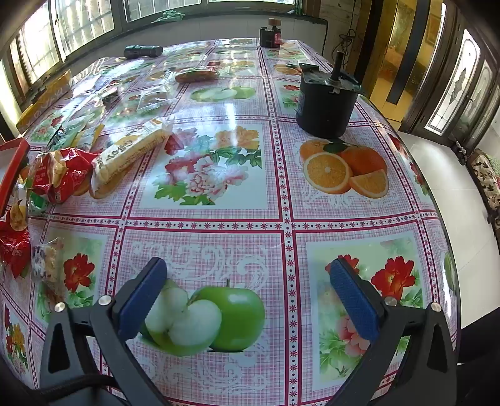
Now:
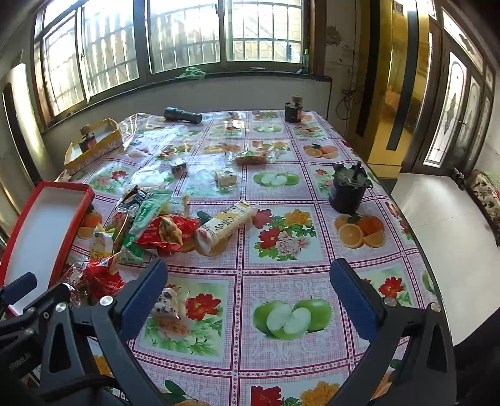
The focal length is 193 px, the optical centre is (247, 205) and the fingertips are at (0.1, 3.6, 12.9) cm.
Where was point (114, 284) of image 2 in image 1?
[13, 242]
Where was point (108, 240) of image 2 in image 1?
[21, 192]
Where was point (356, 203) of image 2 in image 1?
[339, 124]
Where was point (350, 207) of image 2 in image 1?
[330, 129]
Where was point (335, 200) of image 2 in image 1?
[304, 113]
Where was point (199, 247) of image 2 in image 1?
[91, 187]
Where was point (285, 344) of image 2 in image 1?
[170, 360]
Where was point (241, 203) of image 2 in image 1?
[152, 121]
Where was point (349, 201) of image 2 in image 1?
[328, 117]
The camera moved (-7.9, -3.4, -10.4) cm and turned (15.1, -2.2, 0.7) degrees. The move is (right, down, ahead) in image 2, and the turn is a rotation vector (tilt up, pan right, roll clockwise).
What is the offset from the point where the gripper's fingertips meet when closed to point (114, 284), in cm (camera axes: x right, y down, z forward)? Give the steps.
In image 1: (13, 242)
Lens distortion: too large to triangulate
Depth by eye: about 17.1 cm
Right of the camera: about -15.5 cm
Down from the camera: about 9.2 cm
From the fingertips = (right, down, depth) - fingertips = (-15.5, 9.2, 17.1) - (0.1, 3.6, 12.9) = (-15.6, 5.6, 4.2) cm
Between the fingers? no
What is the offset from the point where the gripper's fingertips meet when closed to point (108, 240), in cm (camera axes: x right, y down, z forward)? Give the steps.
In image 1: (21, 192)
Lens distortion: too large to triangulate
Depth by eye: about 22.0 cm
Right of the camera: about -19.9 cm
Down from the camera: about 5.0 cm
From the fingertips = (right, down, depth) - fingertips = (-19.9, 5.0, 22.0) - (0.1, 3.6, 12.9) = (-20.0, 1.4, 9.1) cm
Between the fingers? no
